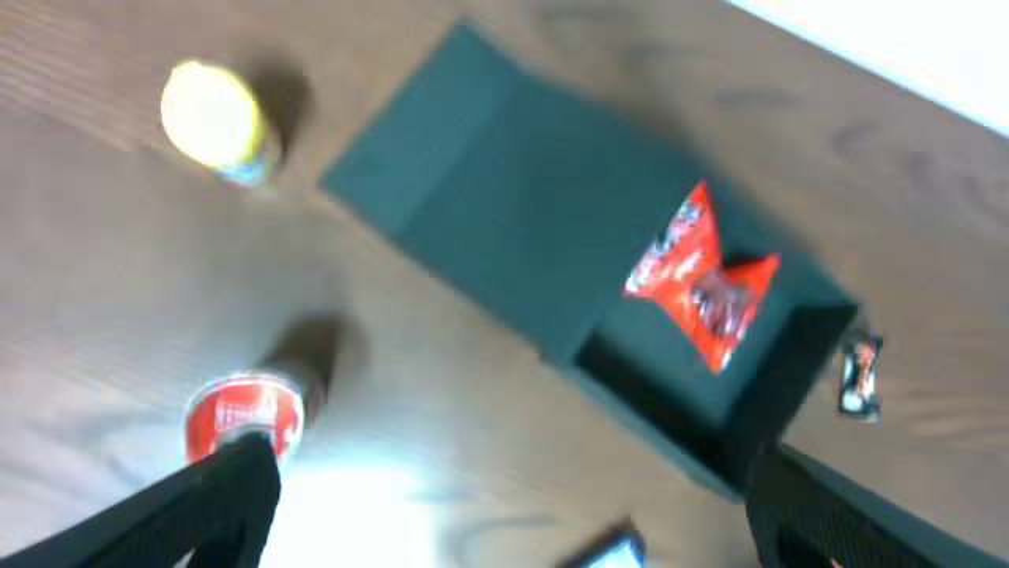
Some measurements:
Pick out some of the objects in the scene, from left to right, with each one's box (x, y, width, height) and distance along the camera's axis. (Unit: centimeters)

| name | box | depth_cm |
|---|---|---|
| yellow lid bottle | [161, 60, 120, 126] | 31.6 |
| red can | [183, 369, 135, 93] | 33.1 |
| dark green box | [322, 25, 534, 469] | 46.2 |
| red candy wrapper | [624, 181, 156, 191] | 43.1 |
| black blue object | [837, 330, 46, 91] | 49.8 |

